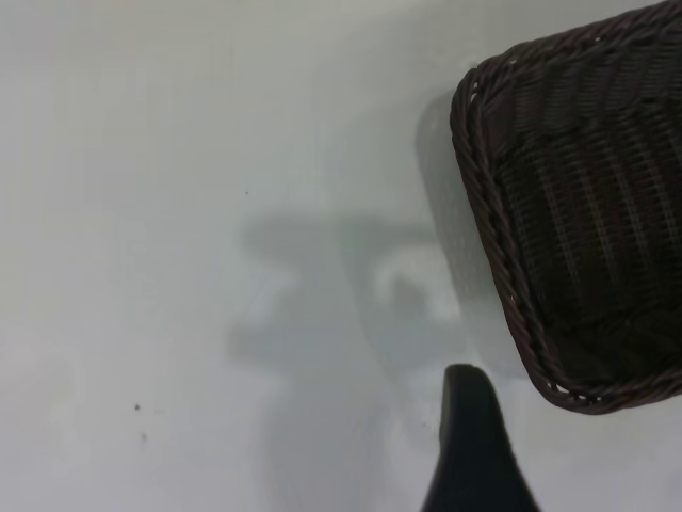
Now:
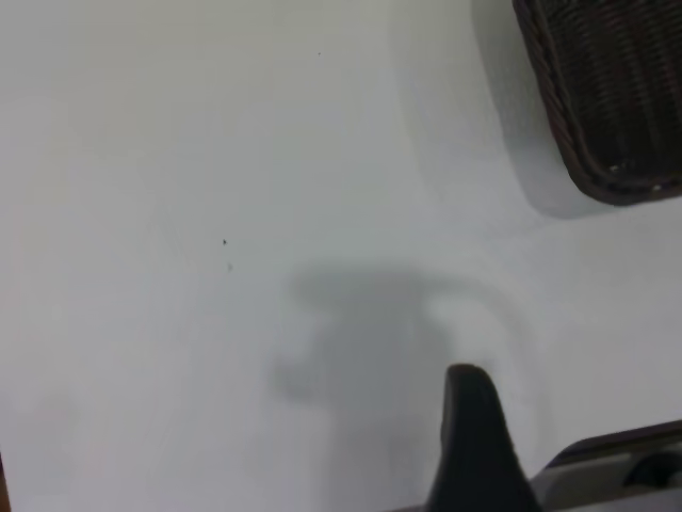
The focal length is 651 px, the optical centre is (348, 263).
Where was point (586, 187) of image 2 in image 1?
[547, 392]
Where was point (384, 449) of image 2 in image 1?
out of view
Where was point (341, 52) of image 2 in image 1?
[268, 185]
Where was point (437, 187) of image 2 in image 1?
[378, 340]
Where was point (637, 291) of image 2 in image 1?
[598, 459]
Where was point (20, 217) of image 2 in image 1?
out of view
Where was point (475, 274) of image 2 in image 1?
[422, 440]
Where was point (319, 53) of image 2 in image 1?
[242, 186]
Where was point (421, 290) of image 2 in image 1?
[361, 459]
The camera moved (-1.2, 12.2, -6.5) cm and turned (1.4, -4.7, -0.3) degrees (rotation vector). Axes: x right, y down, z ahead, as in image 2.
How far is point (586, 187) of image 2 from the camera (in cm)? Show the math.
Match in image 1: (547, 392)
Lens distortion: small
Corrected for the turn = (547, 392) rotated by (-1.4, 4.7, 0.3) degrees = (608, 414)
Parallax in y = 414 − 187 = 227 px
Pixels from centre = 414 − 263 = 151 px
Depth = (focal length × move down − pixels from centre × move ahead) ÷ parallax = (651 × 12.2 − 151 × (-6.5)) ÷ 227 = (7942.2 − (-981.5)) ÷ 227 = 8923.7 ÷ 227 = 39.3 cm
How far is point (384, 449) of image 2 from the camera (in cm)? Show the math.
Match in image 1: out of view, so can't triangulate
Depth by eye ≈ 49.8 cm
